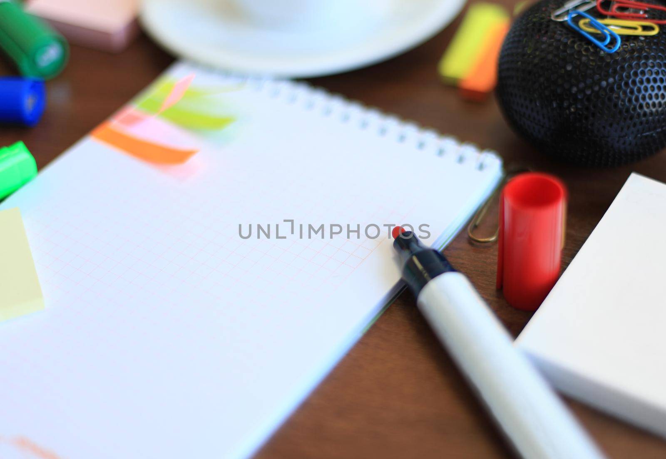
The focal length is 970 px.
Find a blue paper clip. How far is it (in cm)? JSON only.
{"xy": [598, 27], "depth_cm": 32.2}
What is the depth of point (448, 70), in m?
0.403
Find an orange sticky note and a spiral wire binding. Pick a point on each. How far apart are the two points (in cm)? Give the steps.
Orange sticky note: at (140, 145), depth ≈ 36.9 cm
Spiral wire binding: at (359, 116), depth ≈ 37.0 cm
Offset in the image plane ≈ 8.4 cm
Depth offset = 37.0 - 36.9 = 0.1 cm
Straight-line distance = √(offset in the image plane² + depth offset²) = √(8.4² + 0.1²) = 8.4 cm
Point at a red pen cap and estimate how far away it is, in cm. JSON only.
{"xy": [530, 238], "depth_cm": 29.3}
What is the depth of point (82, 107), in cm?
39.7
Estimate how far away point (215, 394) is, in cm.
28.8
